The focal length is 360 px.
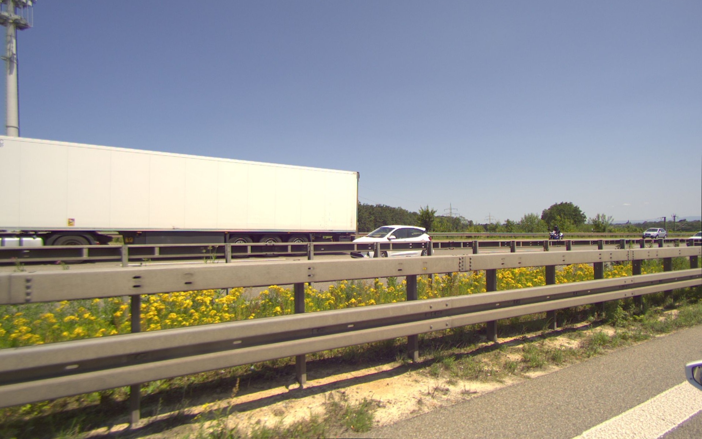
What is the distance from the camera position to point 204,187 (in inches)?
567

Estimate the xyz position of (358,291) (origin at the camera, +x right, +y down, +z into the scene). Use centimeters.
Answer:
(8, 111, 604)

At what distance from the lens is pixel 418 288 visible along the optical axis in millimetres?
6506

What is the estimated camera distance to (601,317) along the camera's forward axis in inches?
224

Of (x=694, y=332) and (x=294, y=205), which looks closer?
(x=694, y=332)

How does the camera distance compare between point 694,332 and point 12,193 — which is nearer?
point 694,332

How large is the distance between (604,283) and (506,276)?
5.49 feet

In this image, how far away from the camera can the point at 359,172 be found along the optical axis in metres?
18.0

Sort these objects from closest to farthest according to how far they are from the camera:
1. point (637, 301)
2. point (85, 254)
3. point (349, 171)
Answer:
point (85, 254), point (637, 301), point (349, 171)

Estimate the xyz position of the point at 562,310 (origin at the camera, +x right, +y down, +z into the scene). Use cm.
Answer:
(339, 138, 584)

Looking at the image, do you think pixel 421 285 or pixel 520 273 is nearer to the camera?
pixel 421 285

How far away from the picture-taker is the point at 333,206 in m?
17.3

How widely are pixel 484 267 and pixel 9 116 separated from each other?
66.6 m

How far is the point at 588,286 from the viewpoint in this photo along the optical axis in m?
5.19

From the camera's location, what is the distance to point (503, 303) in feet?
14.2

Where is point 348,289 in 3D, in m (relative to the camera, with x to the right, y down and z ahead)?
(-0.08, 1.07, 5.96)

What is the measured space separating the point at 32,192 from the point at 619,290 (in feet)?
52.6

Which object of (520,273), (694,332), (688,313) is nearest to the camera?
(694,332)

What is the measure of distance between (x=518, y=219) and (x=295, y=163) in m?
46.7

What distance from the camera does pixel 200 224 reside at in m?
14.4

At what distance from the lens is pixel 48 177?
39.3 ft

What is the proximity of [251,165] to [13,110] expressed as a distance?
54.9 meters

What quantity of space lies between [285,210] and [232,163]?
9.73ft
